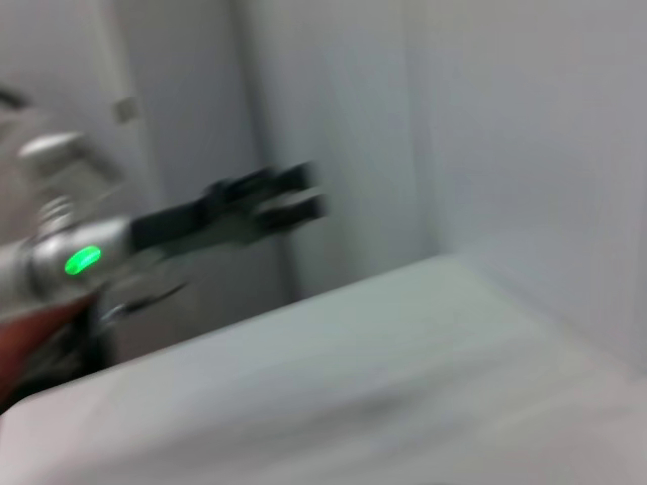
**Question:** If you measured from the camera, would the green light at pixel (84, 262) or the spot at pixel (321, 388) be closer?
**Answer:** The green light at pixel (84, 262)

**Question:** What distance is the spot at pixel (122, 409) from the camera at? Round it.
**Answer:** 73 centimeters

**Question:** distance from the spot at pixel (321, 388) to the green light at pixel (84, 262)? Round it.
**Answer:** 28 centimeters

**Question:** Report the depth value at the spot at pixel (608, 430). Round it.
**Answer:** 51 centimeters

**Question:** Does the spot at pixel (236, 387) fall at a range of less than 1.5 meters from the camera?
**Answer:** Yes

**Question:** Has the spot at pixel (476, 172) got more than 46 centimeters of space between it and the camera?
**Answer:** Yes

